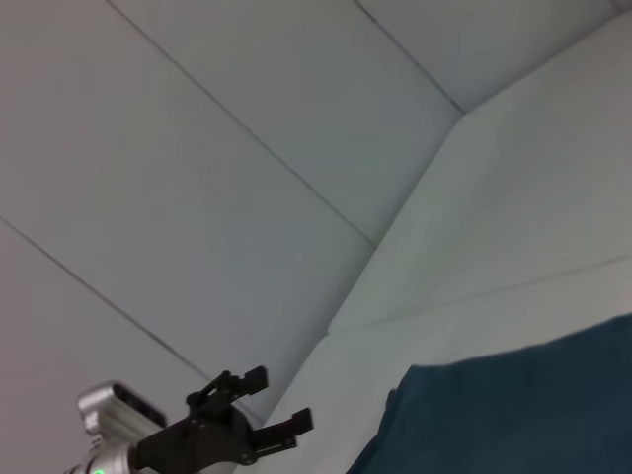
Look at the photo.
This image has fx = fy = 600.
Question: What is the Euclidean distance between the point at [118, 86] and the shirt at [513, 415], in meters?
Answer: It's about 0.820 m.

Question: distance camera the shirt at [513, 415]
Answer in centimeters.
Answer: About 48.6 cm from the camera.

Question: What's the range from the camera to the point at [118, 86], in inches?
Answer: Close to 39.6 in.

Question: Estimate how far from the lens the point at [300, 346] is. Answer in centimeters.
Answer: Estimated at 105.0 cm.

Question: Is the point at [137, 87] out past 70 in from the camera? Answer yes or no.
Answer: No

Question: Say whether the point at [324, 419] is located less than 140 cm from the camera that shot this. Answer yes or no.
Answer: Yes

